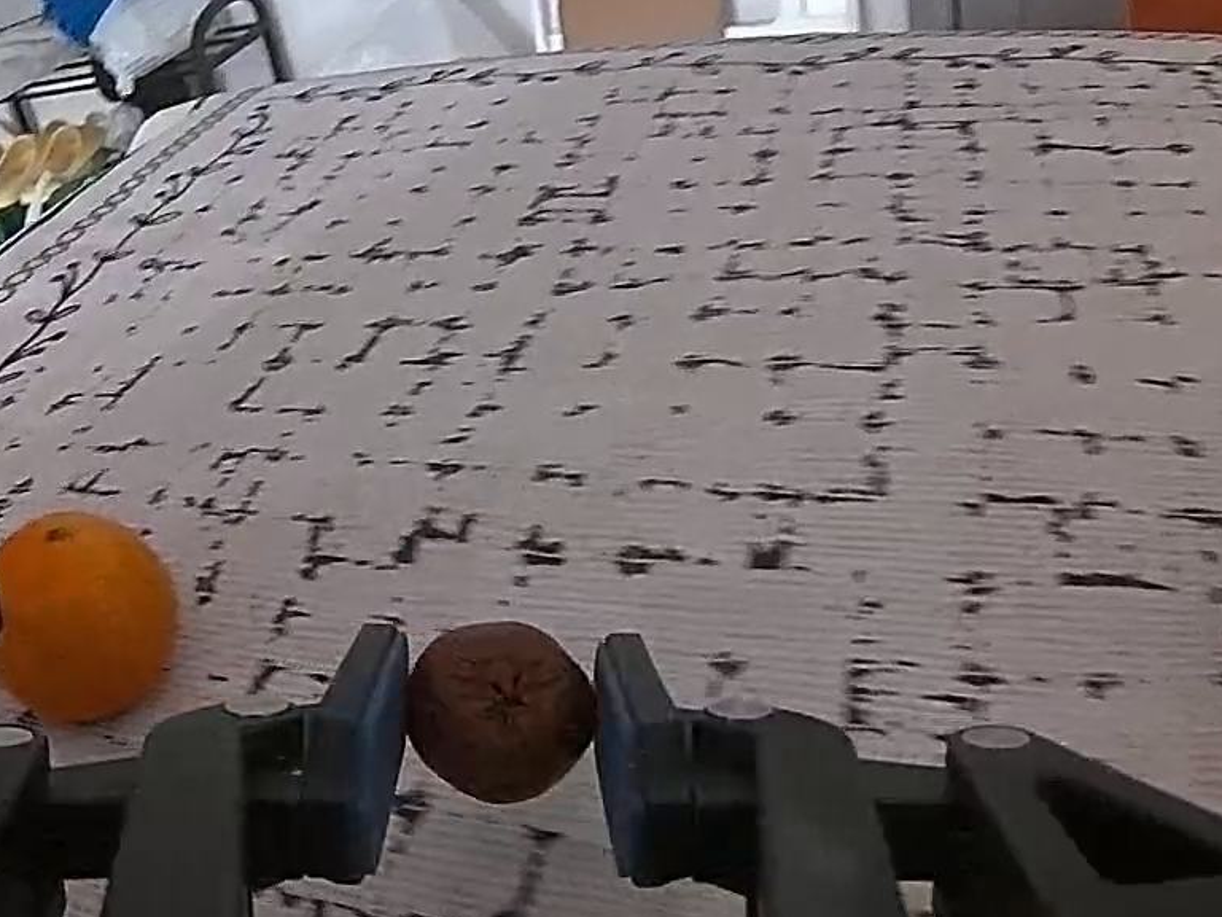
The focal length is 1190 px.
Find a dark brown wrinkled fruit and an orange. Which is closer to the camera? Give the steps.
Dark brown wrinkled fruit: pixel (497, 698), depth ≈ 12.3 cm
Orange: pixel (81, 647), depth ≈ 20.6 cm
Depths: 12.3 < 20.6
Closer to the camera: dark brown wrinkled fruit
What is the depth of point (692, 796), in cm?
9.3
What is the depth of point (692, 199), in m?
0.349
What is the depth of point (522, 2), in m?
1.763
